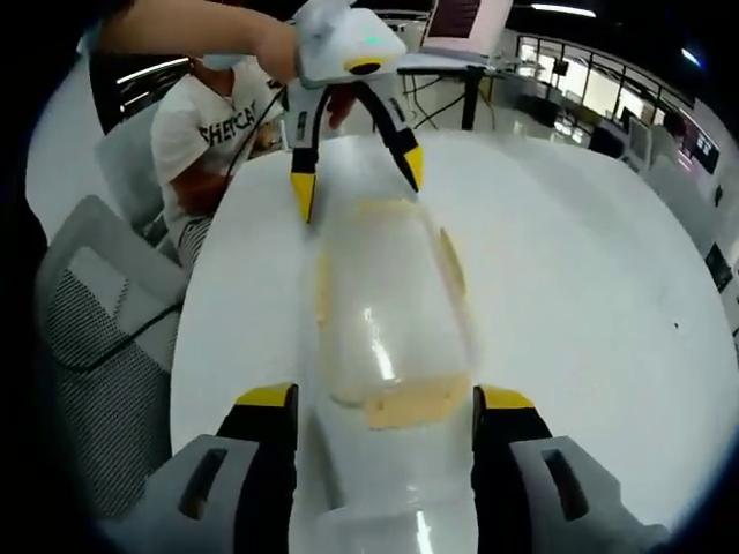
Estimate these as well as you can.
Query: camera to pixel (x=576, y=374) distance pls
In m, please. Digits only.
Result: 0.14
Query: Distance of pixel (x=467, y=215) from the lens? In m, please. Digits only.
Result: 0.25
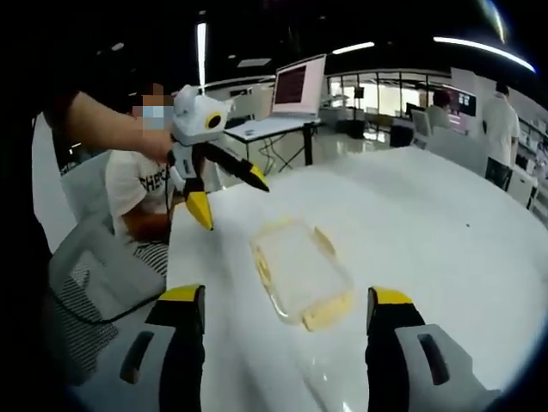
Query: camera to pixel (x=278, y=296) distance pls
In m, please. Digits only.
Result: 0.22
Query: Distance of pixel (x=273, y=241) from the lens? In m, please. Digits only.
Result: 0.31
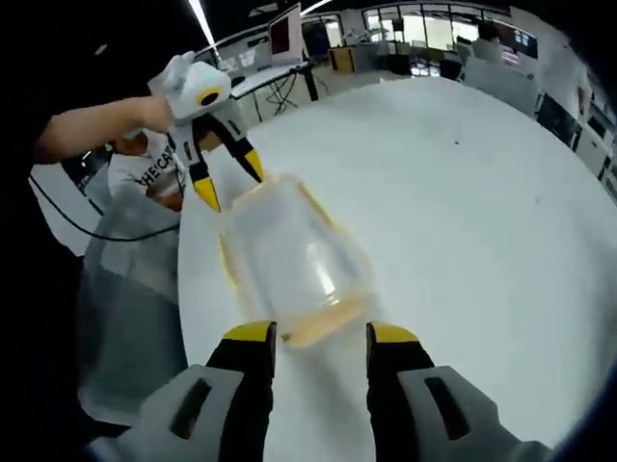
Query: camera to pixel (x=179, y=360) distance pls
In m, please. Digits only.
Result: 0.22
Query: Distance of pixel (x=302, y=132) from the lens? In m, please. Digits only.
Result: 0.47
